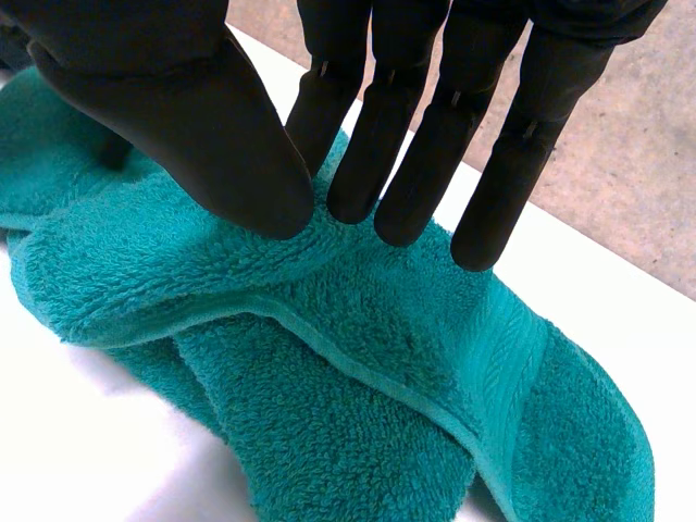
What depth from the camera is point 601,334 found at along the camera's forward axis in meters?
0.35

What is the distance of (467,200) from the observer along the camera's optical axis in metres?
0.50

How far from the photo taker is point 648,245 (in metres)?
0.55

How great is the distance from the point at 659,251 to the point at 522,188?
1.805ft

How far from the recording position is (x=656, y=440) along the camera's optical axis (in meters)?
0.27

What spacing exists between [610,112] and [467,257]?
1.751 ft

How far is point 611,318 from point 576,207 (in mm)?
243

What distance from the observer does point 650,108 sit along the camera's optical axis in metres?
0.51

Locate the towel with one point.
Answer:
[359, 360]

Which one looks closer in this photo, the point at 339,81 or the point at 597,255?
the point at 339,81

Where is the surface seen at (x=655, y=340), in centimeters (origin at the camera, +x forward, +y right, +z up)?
(38.8, 28.4, -7.6)

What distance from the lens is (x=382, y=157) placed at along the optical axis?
13.8 centimetres

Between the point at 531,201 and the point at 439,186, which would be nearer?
the point at 439,186

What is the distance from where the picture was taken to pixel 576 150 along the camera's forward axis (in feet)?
1.86

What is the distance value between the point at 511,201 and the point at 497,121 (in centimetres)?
53.9

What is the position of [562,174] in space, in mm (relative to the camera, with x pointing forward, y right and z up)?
(583, 299, 114)

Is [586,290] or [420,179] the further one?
[586,290]

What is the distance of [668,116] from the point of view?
0.51 metres
